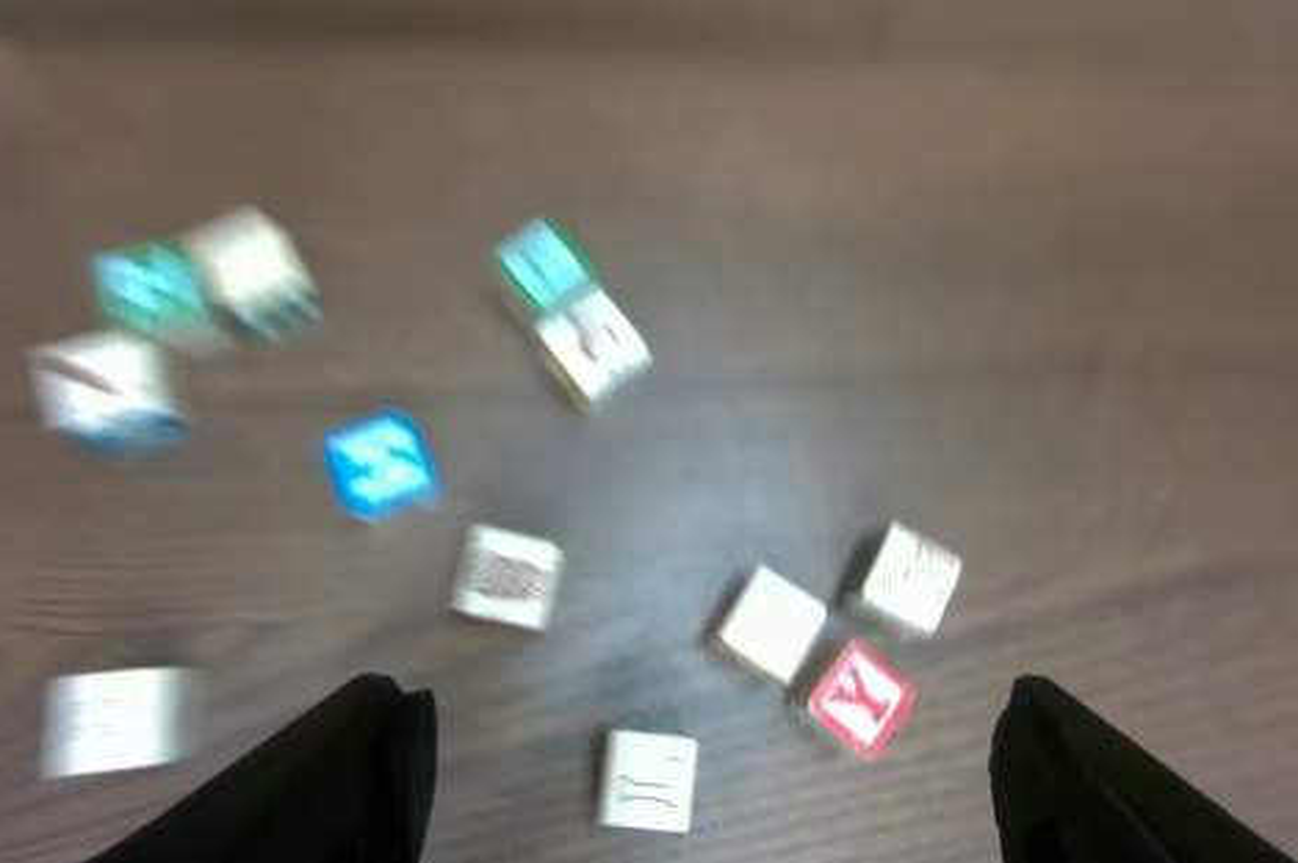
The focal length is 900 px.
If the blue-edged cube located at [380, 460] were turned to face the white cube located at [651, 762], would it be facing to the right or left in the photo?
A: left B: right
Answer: B
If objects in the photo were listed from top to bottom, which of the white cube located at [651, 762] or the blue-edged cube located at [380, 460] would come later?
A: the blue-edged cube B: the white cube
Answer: B
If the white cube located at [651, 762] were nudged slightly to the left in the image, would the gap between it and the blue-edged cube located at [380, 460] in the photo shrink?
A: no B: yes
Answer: B
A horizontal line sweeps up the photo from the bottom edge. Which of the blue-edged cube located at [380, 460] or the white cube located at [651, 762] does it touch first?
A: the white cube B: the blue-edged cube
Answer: A
